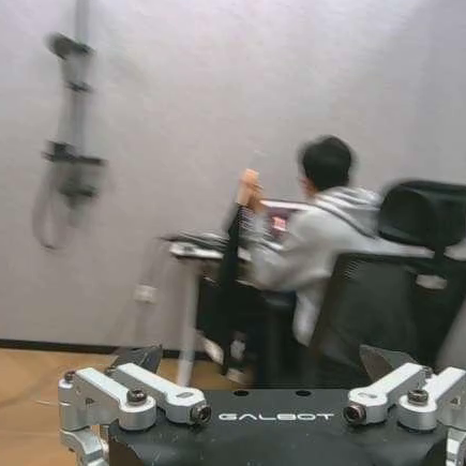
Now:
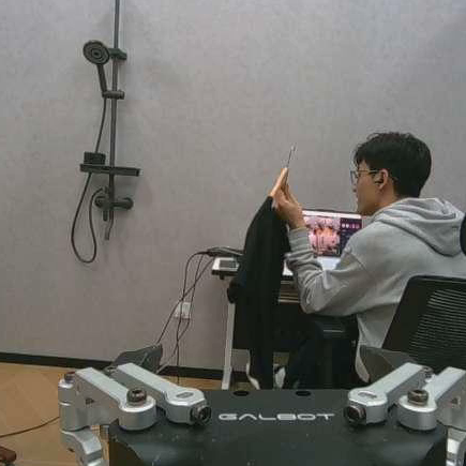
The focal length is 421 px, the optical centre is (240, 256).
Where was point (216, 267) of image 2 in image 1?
[178, 252]
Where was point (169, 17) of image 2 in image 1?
[133, 15]
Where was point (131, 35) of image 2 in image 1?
[96, 32]
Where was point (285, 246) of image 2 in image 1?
[240, 230]
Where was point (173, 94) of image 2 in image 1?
[136, 89]
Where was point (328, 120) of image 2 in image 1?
[281, 117]
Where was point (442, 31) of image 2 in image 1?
[383, 40]
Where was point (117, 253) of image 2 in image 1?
[82, 239]
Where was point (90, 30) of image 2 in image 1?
[56, 25]
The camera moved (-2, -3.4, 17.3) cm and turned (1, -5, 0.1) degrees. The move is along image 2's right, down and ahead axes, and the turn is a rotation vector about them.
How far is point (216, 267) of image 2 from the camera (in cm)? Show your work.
Match in image 1: (178, 252)
Lens distortion: small
With the camera's turn undone = (178, 252) rotated by (-1, 5, -0.1) degrees = (215, 259)
Parallax in y = 259 − 267 = -8 px, too small to triangulate
Estimated depth ≈ 177.7 cm
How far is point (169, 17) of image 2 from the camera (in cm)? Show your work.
Match in image 1: (133, 15)
Lens distortion: small
With the camera's turn undone = (133, 15) rotated by (-1, 5, -0.1) degrees = (172, 29)
Parallax in y = 29 − 17 = 12 px
Pixels from centre = 29 − 256 = -227 px
Depth = (focal length × move down − pixels from centre × move ahead) / parallax = (421 × (-3.4) − (-227) × 17.3) / 12 = (-1431.4 − (-3927.1)) / 12 = 2495.7 / 12 = 208.0 cm
